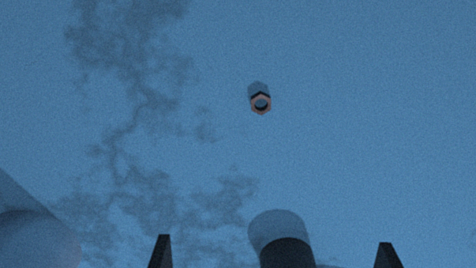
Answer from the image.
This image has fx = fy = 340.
Tell me the distance from the viewpoint to the nut. (in centimetres) A rough figure will do. Digits only.
22
offset fingertips→point (x=374, y=29), gripper frame, all three axes
(in centimetres) A rough figure will do. Digits only. Use signs: + is left and down and forward.
(-7, -6, 12)
Figure out the distance from the fingertips to point (x=132, y=168). (in centimetres) A rough figure will do. Digits only.
16
Report fingertip-to-point (x=5, y=138) range. (in centimetres) A rough figure will do. Digits only.
21
Does the robot need to move its hand up or down, as its camera sees things, to point at the nut?
up
